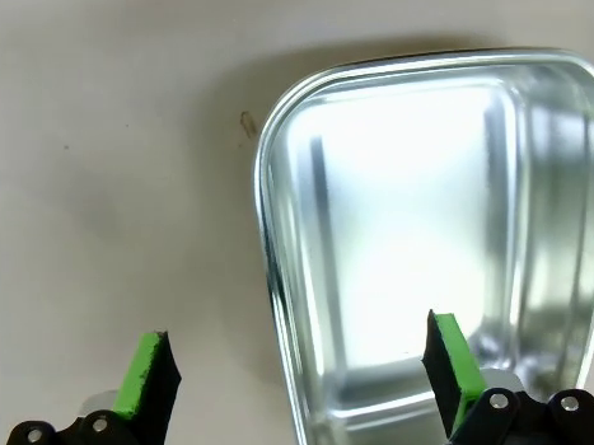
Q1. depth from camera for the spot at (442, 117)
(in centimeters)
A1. 17.7 cm

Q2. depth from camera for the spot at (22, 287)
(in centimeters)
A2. 18.0 cm

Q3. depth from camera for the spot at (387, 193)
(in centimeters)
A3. 18.5 cm

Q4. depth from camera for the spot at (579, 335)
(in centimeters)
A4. 18.1 cm

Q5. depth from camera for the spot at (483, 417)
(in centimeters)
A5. 8.8 cm

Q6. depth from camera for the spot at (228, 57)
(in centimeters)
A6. 16.1 cm

